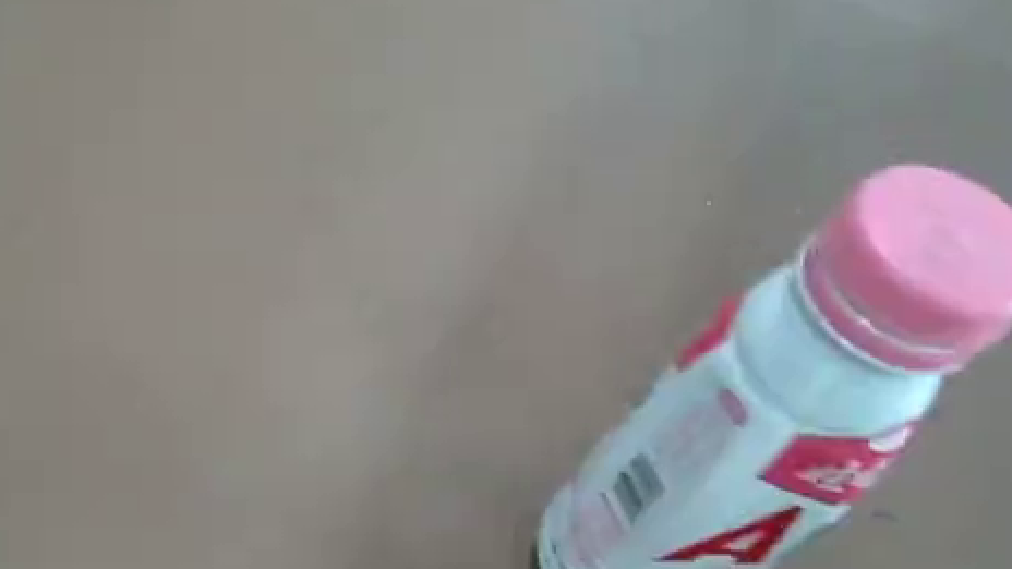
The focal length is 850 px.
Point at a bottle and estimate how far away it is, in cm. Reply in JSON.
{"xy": [810, 380], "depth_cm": 18.7}
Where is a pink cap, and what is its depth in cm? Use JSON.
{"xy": [921, 271], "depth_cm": 16.3}
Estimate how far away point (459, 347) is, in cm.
38.3
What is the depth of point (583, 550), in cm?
28.7
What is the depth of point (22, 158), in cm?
41.1
